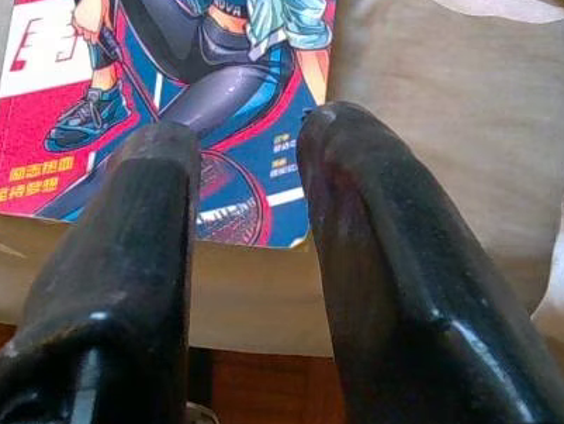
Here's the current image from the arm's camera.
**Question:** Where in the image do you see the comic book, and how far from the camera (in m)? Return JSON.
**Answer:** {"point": [187, 30], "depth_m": 0.239}

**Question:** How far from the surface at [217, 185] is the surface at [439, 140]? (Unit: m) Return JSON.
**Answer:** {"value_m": 0.106}

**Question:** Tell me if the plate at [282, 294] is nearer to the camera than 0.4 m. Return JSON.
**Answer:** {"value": null}

